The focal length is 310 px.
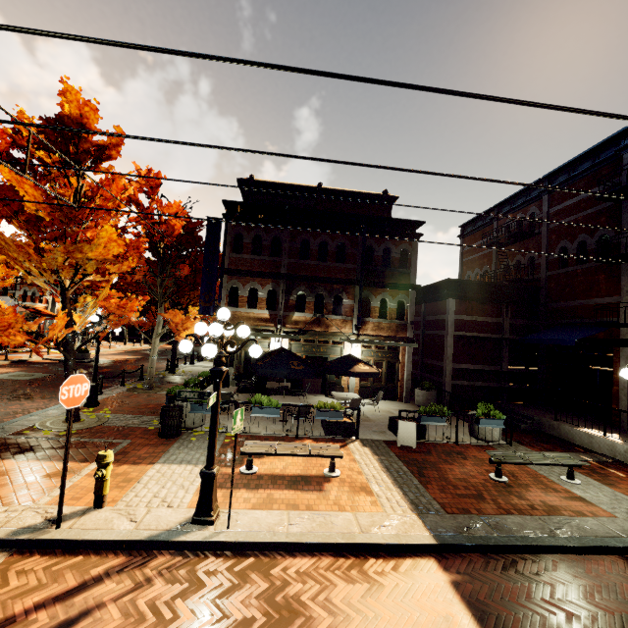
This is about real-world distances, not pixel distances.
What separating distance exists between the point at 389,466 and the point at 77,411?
9730mm

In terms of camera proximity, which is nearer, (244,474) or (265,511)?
(265,511)

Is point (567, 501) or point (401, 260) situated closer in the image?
point (567, 501)

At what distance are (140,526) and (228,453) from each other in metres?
3.31

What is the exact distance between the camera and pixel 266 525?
542cm

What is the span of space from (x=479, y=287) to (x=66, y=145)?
1821cm

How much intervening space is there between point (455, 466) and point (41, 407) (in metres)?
14.4

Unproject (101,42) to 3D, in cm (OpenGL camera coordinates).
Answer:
(-121, 155, -179)

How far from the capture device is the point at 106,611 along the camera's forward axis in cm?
378

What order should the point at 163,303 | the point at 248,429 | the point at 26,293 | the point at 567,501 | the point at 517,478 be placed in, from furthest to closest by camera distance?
the point at 26,293 > the point at 163,303 > the point at 248,429 > the point at 517,478 > the point at 567,501

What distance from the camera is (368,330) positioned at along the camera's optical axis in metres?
16.8

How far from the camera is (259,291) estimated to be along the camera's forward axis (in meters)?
16.3

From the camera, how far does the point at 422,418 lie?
10.1 m

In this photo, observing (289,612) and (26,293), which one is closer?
(289,612)

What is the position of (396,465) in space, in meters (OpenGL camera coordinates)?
(2.21, -4.04, -8.37)

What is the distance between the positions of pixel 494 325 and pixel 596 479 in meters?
8.98

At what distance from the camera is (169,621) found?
146 inches

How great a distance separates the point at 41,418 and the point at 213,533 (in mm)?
8681

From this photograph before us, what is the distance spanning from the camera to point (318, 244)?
16.7 m

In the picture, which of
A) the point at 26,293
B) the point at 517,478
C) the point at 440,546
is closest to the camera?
the point at 440,546

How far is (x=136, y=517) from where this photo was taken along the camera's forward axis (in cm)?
538

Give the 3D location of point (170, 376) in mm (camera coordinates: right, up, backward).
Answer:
(-9042, -3919, -19750)

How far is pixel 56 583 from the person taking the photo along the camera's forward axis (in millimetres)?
4121
